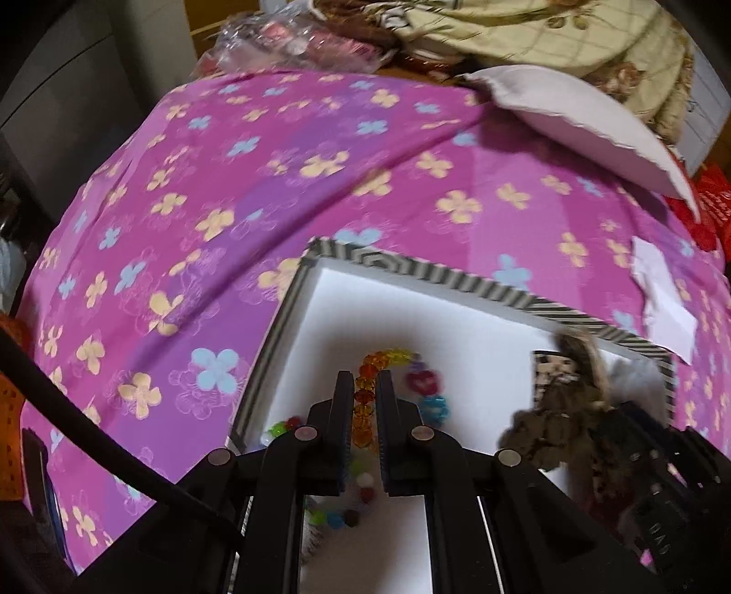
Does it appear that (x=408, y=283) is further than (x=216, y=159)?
No

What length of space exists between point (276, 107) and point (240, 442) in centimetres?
41.2

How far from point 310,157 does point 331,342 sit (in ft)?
0.656

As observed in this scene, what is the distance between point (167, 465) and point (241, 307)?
133mm

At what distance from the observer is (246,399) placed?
0.132 m

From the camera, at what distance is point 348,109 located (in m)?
0.310

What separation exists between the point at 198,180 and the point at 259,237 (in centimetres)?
15.5

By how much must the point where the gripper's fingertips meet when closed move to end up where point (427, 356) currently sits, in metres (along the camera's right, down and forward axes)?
(0.039, -0.003, 0.044)

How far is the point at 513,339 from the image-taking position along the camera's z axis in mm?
180

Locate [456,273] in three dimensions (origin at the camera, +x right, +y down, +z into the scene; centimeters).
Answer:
(5.4, -2.0, 16.2)

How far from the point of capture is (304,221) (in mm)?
211

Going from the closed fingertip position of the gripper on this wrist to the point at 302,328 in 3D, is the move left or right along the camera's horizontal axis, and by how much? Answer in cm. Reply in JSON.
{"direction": "left", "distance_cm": 4.1}

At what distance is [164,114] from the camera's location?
301 mm

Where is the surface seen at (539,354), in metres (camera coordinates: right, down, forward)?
(0.123, 0.034, 0.171)

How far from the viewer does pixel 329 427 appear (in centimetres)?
7.5

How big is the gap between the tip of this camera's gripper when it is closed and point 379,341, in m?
0.051

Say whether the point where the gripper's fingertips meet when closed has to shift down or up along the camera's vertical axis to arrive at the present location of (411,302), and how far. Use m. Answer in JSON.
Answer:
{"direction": "up", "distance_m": 0.038}

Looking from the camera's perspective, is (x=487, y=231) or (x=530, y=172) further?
(x=530, y=172)

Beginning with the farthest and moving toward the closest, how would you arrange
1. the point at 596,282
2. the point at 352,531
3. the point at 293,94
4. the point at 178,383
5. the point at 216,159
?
1. the point at 293,94
2. the point at 216,159
3. the point at 596,282
4. the point at 178,383
5. the point at 352,531

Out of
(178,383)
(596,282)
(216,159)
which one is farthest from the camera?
(216,159)

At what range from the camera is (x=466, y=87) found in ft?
1.200

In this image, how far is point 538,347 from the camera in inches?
6.97

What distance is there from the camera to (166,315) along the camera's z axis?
0.170m

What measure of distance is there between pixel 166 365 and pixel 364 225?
0.191 m

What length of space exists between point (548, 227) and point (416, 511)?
271 mm

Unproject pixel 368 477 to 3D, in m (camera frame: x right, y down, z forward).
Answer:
(0.002, 0.099, 0.142)

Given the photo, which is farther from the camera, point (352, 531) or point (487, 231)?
point (487, 231)
